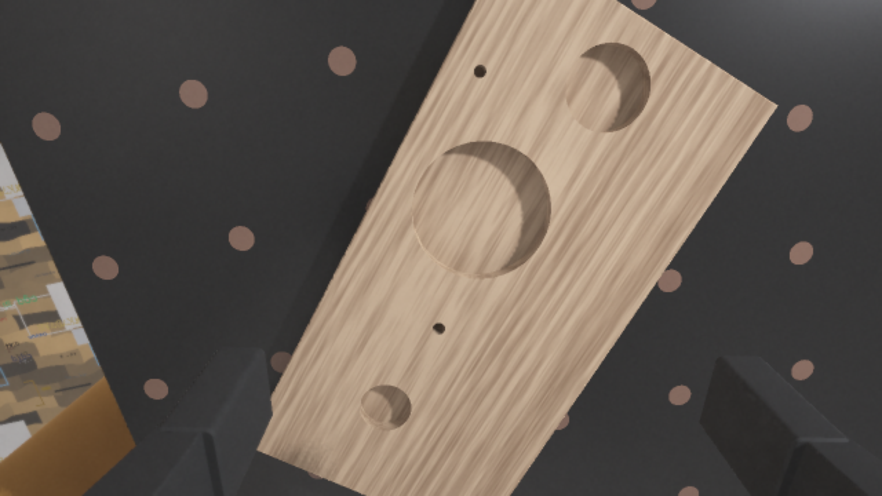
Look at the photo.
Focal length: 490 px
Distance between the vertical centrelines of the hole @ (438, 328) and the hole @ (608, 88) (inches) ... 4.0 in
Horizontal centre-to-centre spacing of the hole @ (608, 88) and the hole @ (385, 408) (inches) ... 5.6 in
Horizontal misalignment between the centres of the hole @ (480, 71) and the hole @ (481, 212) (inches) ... 1.8 in
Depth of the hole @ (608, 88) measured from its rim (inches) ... 0.2 in
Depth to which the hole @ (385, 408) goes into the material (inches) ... 0.2 in
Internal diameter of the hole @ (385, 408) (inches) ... 0.8 in
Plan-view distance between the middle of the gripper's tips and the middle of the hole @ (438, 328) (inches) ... 0.8 in
